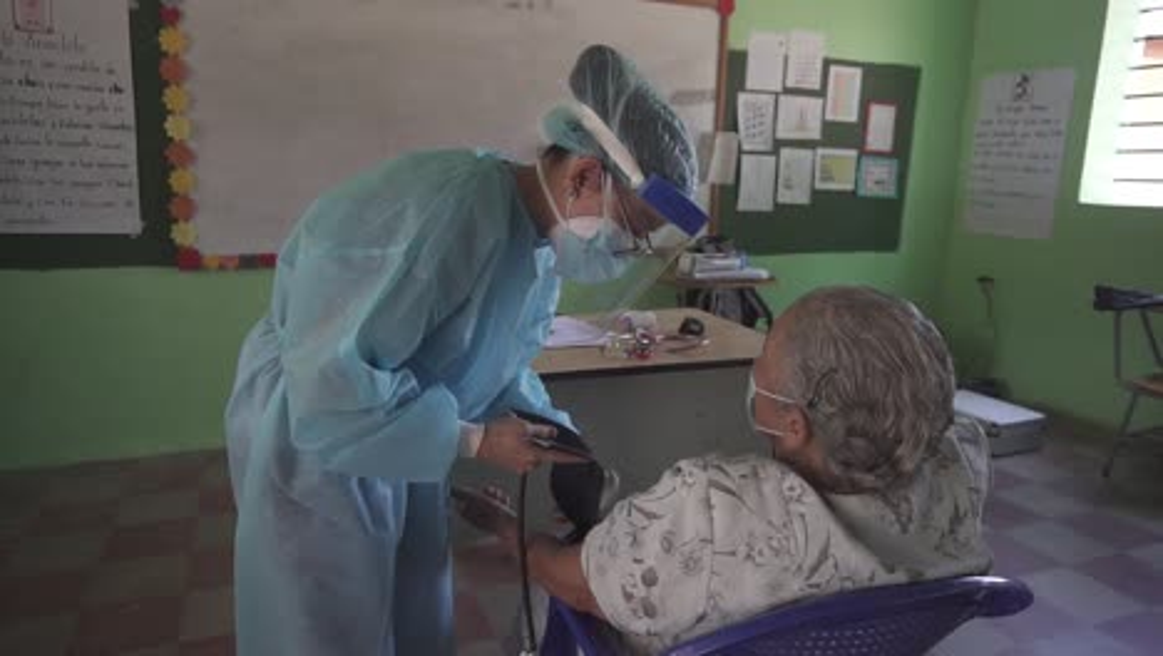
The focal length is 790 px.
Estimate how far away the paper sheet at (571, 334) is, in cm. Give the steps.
Opposite edges: (546, 336), (607, 335)
Actual size ≈ 18.7 cm
Size in pixels = √((607 - 546)² + (336 - 335)²) = 61 px
Distance from the camera = focal length × actual size / size in pixels = 790 × 18.7 / 61 = 242.2 cm
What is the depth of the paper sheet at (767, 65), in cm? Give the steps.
Opposite edges: (767, 31), (763, 91)
Actual size ≈ 29.9 cm
Size in pixels = √((767 - 763)² + (91 - 31)²) = 60 px
Distance from the camera = focal length × actual size / size in pixels = 790 × 29.9 / 60 = 393.7 cm
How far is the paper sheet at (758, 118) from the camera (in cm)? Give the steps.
Opposite edges: (753, 91), (753, 152)
Actual size ≈ 30.8 cm
Size in pixels = 152 - 91 = 61 px
Distance from the camera = focal length × actual size / size in pixels = 790 × 30.8 / 61 = 398.9 cm
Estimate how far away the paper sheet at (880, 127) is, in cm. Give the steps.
Opposite edges: (883, 102), (879, 153)
Actual size ≈ 27.8 cm
Size in pixels = √((883 - 879)² + (153 - 102)²) = 51 px
Distance from the camera = focal length × actual size / size in pixels = 790 × 27.8 / 51 = 430.6 cm
